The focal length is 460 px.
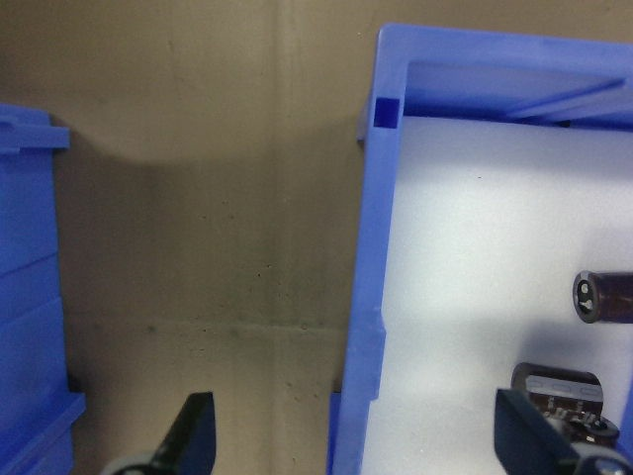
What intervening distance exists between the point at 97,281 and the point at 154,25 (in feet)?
0.56

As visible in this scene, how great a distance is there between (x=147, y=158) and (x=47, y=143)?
56mm

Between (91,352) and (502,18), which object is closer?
(502,18)

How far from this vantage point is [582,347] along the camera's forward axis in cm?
29.2

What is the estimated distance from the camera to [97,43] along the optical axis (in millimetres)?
280

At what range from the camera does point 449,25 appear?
26.8 cm

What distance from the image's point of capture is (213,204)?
29.5 cm

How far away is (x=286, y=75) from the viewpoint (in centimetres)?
27.8

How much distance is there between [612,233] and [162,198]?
0.28 meters

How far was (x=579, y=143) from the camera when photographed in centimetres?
26.7

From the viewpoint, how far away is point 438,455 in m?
0.31

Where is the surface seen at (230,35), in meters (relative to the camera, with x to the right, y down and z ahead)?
(-0.054, -0.121, 0.275)

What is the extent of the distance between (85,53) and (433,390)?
31.0 cm

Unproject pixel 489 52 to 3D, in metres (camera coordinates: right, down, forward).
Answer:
(0.057, -0.062, 0.155)

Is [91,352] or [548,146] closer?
[548,146]

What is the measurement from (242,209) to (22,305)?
14.4cm

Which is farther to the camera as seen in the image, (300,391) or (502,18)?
(300,391)

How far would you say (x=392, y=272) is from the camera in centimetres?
29.0

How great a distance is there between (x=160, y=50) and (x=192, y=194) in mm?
89

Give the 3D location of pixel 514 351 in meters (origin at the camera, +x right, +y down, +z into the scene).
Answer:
(0.126, 0.075, 0.297)

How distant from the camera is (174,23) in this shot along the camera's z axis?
10.83 inches
